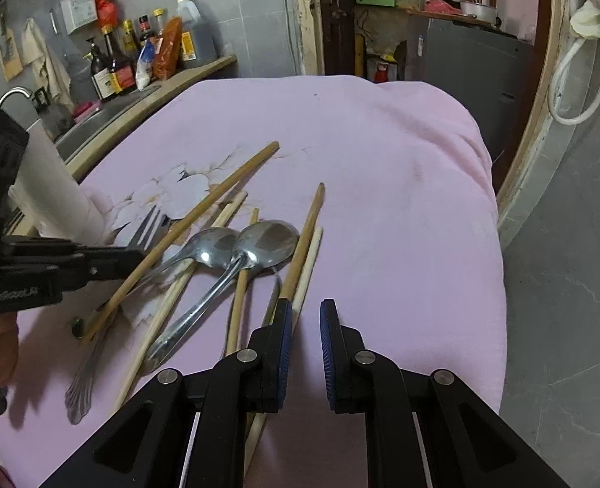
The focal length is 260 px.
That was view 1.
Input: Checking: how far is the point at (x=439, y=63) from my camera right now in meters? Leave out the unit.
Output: 0.698
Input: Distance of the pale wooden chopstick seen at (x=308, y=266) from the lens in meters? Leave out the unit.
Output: 0.150
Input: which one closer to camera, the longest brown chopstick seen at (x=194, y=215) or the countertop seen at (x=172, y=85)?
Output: longest brown chopstick
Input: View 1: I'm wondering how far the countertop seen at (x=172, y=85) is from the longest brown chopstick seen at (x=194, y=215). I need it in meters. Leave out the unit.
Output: 0.524
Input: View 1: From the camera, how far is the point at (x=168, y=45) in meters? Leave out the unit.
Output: 0.488
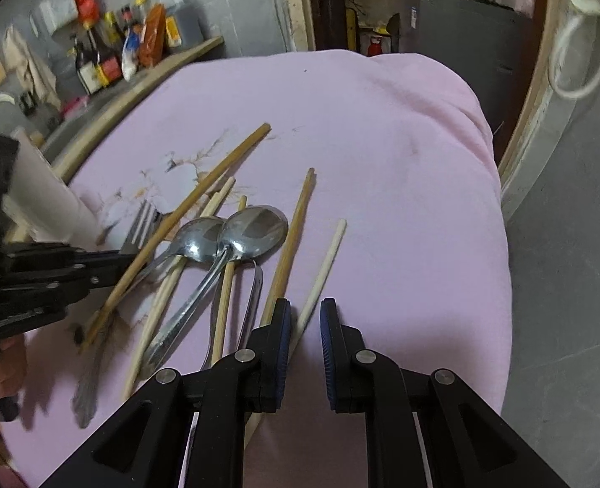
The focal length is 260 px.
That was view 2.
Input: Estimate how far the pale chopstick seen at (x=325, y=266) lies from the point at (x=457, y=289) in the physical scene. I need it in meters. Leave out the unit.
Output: 0.074
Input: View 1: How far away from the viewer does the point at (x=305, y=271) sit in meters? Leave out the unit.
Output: 0.147
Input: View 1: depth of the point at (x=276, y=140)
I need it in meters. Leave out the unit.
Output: 0.239
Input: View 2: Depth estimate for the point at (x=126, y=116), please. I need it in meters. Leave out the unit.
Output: 0.365
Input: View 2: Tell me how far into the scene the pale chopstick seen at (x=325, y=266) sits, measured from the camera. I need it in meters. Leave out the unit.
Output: 0.138
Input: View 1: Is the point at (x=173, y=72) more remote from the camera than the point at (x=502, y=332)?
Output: Yes.
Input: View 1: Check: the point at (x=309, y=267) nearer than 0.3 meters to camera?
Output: Yes.
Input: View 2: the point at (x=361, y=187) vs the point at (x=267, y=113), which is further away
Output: point at (x=267, y=113)
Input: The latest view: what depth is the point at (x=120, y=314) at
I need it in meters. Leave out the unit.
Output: 0.140
